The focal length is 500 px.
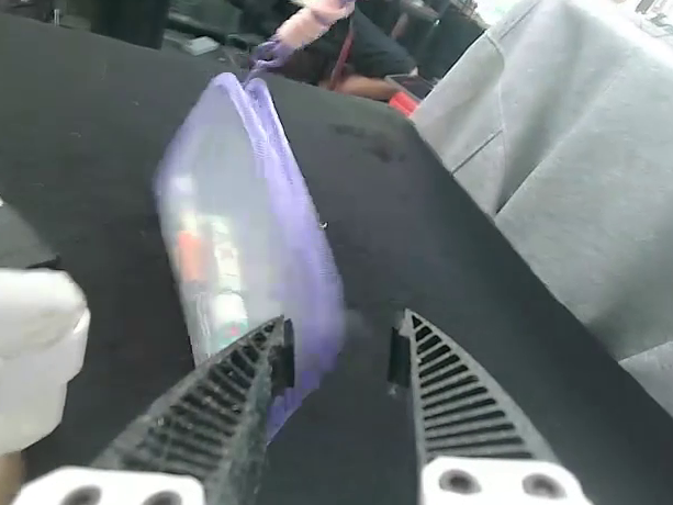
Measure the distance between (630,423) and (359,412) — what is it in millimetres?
261

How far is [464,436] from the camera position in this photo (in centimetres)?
9.1

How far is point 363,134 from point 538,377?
329 millimetres

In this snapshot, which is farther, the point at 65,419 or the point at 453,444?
the point at 65,419

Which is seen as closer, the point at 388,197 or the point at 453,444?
the point at 453,444

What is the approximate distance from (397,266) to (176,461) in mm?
363

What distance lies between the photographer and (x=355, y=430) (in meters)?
0.304

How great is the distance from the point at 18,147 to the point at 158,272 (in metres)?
0.140

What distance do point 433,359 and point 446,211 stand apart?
44.7 centimetres

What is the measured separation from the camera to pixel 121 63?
478 mm

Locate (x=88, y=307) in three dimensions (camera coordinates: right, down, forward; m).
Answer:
(-0.141, 0.031, 0.284)

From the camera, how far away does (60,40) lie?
0.463 m

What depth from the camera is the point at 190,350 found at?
295 mm

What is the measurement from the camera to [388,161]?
570mm

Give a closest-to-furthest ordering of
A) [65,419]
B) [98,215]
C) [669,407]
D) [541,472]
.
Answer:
[541,472] → [65,419] → [98,215] → [669,407]

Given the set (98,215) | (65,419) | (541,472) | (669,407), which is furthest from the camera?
(669,407)

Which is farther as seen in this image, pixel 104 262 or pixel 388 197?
pixel 388 197

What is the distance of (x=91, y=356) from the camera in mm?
267

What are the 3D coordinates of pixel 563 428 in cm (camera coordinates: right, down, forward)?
(17.2, 13.3, 38.4)

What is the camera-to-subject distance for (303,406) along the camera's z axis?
301 mm

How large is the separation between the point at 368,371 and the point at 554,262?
310 millimetres

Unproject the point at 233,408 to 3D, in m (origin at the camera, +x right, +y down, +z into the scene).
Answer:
(-0.020, 0.031, 0.100)

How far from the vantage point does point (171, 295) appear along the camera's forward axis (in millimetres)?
316
